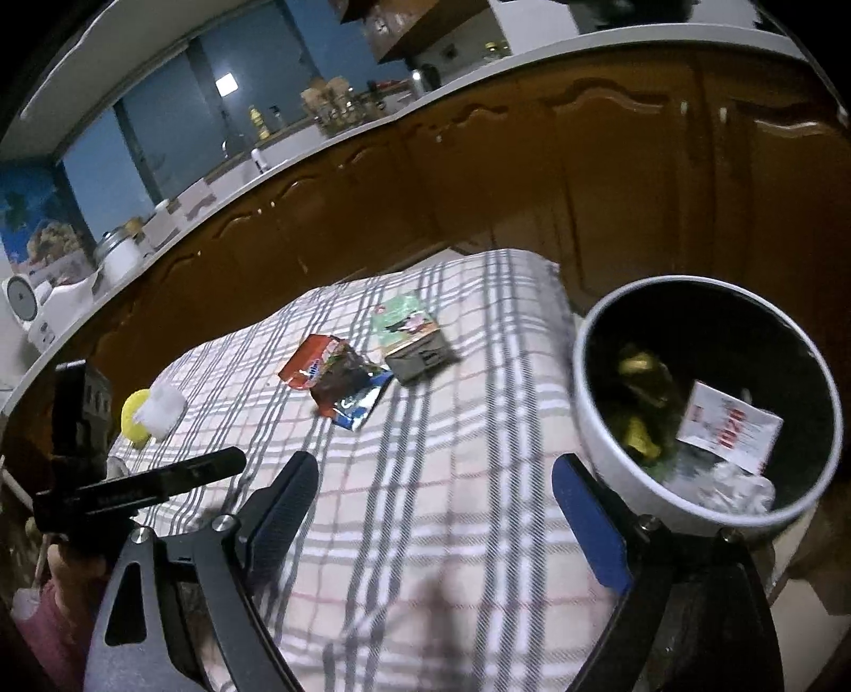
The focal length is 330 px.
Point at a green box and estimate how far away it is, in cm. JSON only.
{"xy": [413, 336], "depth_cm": 25.1}
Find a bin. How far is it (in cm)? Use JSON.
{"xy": [595, 441], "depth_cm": 14.8}
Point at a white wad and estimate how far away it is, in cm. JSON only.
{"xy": [159, 406], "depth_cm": 35.6}
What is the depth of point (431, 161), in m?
1.178
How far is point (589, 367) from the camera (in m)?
0.180
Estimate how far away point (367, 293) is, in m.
0.407
